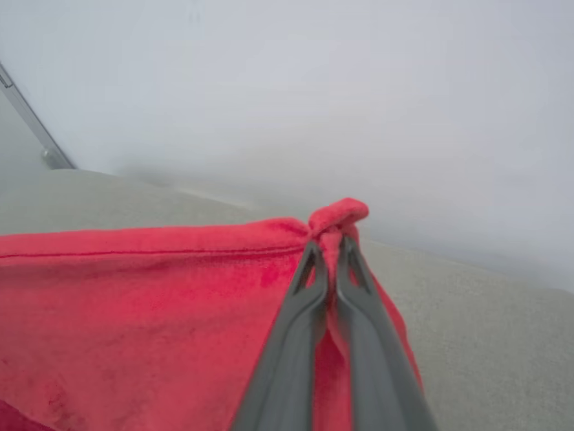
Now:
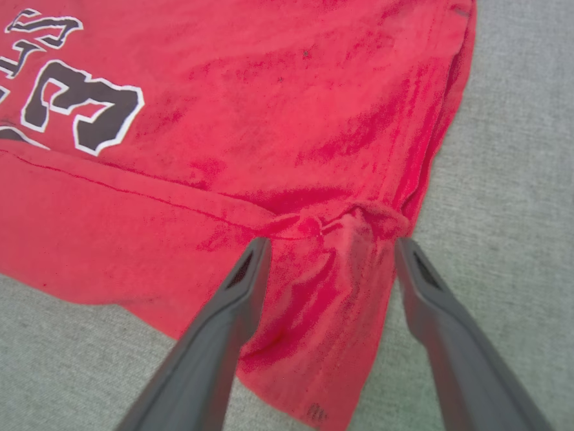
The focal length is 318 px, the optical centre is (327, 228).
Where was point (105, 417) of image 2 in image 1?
out of view
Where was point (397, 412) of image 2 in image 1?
out of view
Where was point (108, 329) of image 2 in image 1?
out of view
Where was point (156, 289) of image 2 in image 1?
out of view
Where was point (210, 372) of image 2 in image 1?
on the gripper
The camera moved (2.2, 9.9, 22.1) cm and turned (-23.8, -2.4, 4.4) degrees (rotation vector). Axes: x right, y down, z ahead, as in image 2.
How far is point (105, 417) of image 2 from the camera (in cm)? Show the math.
In image 1: out of view, so can't triangulate
Depth by eye ≈ 12.1 cm
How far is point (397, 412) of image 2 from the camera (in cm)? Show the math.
In image 1: out of view, so can't triangulate
Depth by eye ≈ 11.2 cm
